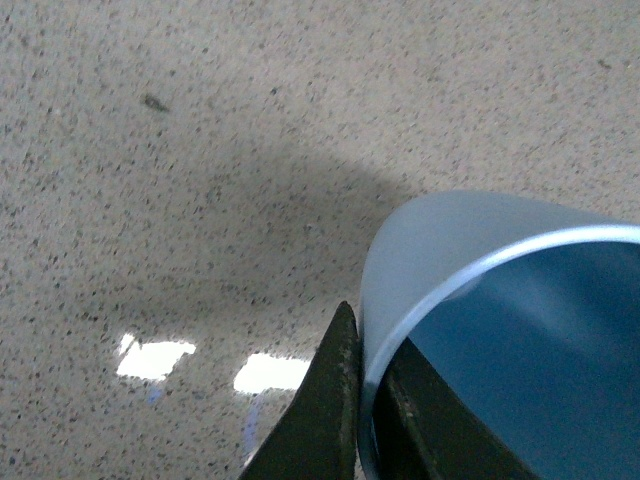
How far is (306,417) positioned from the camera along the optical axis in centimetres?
6.3

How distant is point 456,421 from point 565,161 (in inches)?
9.85

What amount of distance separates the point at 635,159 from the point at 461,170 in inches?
5.46

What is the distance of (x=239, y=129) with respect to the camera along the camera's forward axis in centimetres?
20.3

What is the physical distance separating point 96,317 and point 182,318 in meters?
0.04

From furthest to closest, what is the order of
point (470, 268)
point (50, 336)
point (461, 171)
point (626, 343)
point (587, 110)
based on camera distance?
point (587, 110)
point (461, 171)
point (50, 336)
point (626, 343)
point (470, 268)

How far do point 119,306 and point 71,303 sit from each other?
0.066 ft

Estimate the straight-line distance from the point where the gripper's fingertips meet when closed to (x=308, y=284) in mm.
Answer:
107

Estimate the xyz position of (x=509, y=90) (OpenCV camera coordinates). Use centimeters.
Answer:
(11.9, -9.8, 24.8)

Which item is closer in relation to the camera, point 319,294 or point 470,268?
point 470,268

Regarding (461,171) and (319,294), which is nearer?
(319,294)

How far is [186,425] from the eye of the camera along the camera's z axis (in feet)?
0.62

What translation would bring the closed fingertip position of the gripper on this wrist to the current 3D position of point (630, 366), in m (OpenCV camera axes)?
(0.078, 0.016, 0.011)

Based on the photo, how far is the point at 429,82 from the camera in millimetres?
234

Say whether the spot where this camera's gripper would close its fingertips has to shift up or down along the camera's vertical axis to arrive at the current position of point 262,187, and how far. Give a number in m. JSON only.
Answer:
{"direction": "up", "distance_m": 0.049}

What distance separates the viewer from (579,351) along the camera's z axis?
0.416ft

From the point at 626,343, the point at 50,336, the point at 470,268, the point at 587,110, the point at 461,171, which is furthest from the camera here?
the point at 587,110

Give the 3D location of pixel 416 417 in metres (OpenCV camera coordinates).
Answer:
(0.016, 0.027, 0.064)

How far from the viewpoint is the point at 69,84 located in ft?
0.60

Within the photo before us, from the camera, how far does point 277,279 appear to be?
0.20 meters

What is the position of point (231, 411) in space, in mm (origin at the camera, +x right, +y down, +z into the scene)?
(-43, 80, 194)

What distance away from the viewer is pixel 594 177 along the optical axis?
0.857 feet

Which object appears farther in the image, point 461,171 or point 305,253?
point 461,171

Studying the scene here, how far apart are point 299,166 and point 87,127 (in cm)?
10.2

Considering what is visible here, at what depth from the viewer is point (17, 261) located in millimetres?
174

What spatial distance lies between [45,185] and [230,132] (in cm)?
8.7

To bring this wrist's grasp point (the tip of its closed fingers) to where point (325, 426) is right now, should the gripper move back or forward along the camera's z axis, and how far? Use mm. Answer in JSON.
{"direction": "back", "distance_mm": 40}
